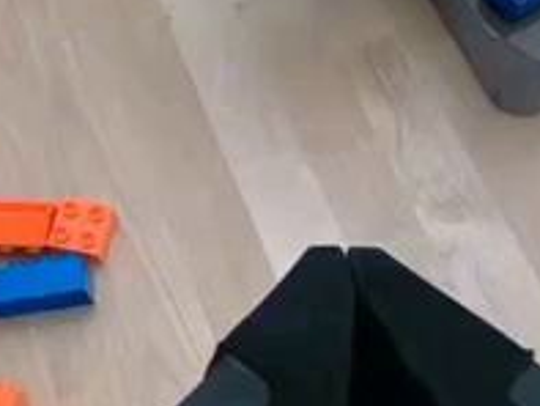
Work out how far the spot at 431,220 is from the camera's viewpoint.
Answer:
The distance from the camera to the spot at 431,220 comes out to 542 mm.
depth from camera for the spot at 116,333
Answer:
The spot at 116,333 has a depth from the camera of 522 mm.
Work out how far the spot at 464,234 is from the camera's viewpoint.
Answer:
From the lens, the spot at 464,234 is about 538 mm away.
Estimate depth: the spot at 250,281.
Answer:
In this image, the depth of the spot at 250,281 is roughly 531 mm.
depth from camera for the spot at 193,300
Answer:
The depth of the spot at 193,300 is 528 mm.
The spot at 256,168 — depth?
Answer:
The spot at 256,168 sits 559 mm from the camera.
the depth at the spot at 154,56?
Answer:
The estimated depth of the spot at 154,56 from the camera is 593 mm.
